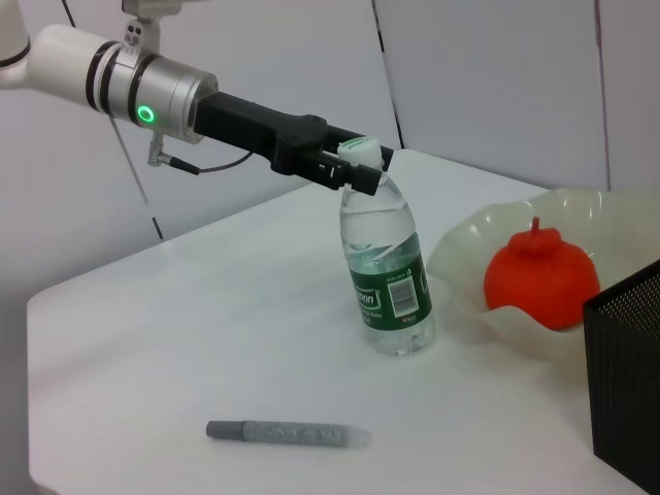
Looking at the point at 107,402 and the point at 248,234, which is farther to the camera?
the point at 248,234

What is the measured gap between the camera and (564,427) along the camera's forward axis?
40.5cm

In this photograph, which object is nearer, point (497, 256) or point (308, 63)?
point (497, 256)

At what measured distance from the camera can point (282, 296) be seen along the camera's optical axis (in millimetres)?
658

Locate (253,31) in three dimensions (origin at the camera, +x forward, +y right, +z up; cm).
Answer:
(86.1, -11.5, 29.8)

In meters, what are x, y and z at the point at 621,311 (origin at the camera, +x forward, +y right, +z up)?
(0.347, 0.156, -0.035)

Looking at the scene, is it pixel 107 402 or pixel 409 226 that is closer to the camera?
pixel 409 226

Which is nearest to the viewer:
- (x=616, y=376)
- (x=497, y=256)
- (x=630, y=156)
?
(x=616, y=376)

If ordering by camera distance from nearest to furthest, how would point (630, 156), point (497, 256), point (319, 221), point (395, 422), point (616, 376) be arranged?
1. point (616, 376)
2. point (395, 422)
3. point (497, 256)
4. point (630, 156)
5. point (319, 221)

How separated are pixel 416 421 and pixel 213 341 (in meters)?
0.244

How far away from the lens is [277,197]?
0.939 m

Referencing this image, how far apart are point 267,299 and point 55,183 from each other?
1.196 ft

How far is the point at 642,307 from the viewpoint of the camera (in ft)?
1.158

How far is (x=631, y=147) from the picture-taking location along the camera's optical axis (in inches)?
23.78

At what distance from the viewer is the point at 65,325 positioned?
2.368 feet

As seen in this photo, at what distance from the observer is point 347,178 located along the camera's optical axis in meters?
0.439

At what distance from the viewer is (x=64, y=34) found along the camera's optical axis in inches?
17.89

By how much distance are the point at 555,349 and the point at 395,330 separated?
0.121 metres

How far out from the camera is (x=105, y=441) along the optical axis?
20.06 inches

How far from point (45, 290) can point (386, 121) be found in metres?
0.548

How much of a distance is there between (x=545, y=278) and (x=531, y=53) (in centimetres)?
30.5

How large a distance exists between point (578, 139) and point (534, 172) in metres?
0.089

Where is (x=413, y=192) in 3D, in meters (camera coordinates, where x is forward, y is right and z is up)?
(0.823, 0.100, 0.075)
